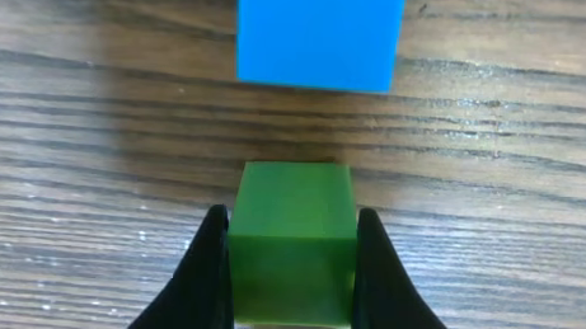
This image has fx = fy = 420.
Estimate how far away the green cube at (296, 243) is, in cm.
8.2
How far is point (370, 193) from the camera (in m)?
0.110
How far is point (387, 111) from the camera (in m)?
0.100
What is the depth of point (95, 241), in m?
0.121
